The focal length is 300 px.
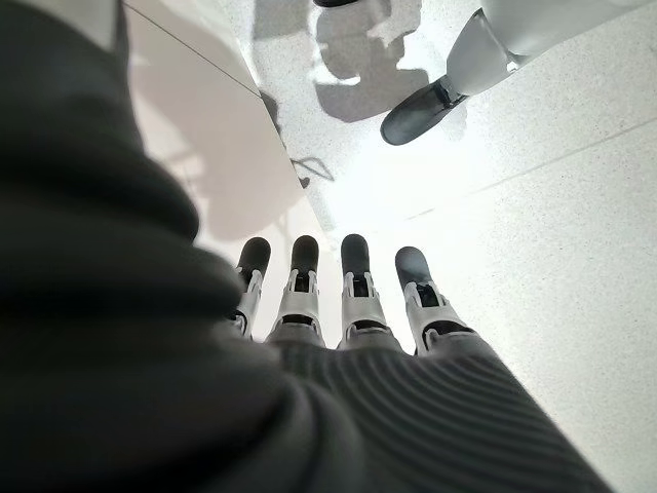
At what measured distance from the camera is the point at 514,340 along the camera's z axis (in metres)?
0.60

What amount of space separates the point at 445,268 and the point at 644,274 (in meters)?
0.34

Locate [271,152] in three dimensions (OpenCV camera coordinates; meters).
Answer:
(-0.043, -0.135, 0.426)

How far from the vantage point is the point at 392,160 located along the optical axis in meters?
0.54

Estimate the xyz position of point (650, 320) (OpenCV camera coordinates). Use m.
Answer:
(0.645, 0.133, 0.545)

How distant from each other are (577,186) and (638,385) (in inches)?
16.81

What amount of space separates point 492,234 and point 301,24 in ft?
1.62

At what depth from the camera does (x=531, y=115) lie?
49.7cm

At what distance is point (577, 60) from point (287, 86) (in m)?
0.46

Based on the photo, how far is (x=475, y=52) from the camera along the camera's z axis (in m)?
0.31

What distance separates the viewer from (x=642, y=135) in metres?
0.47

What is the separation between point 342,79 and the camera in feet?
1.71

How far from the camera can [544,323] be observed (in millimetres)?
581

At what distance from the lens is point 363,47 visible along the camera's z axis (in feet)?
1.66

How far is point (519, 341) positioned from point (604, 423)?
26.5 centimetres

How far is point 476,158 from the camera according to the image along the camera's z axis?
52.6 centimetres

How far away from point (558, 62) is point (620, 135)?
0.16 m

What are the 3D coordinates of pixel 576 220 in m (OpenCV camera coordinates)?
(0.477, -0.050, 0.527)
